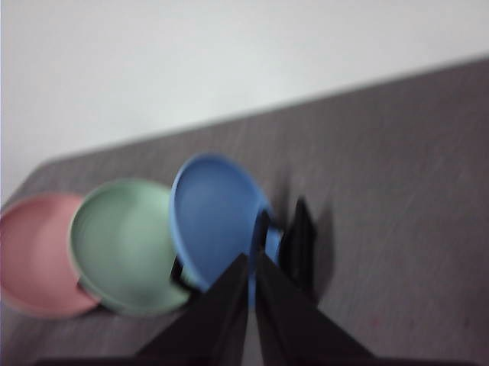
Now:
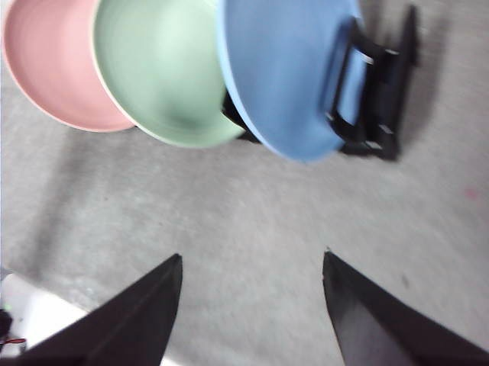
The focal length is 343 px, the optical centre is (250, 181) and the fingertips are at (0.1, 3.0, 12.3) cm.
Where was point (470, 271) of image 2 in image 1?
out of view
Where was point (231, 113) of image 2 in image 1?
[179, 279]
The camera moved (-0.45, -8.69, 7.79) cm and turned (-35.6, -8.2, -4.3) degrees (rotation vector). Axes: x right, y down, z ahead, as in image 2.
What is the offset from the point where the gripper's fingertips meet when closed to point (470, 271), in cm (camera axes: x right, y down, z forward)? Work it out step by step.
Match in image 1: out of view, so can't triangulate
Depth ~ 29.8 cm
Right of the camera ~ 18.9 cm
Down from the camera ~ 7.8 cm
Offset = (right, down, depth) - fingertips = (18.9, 7.8, 29.8) - (0.1, 3.0, 12.3) = (18.8, 4.8, 17.5) cm
Between the fingers? no
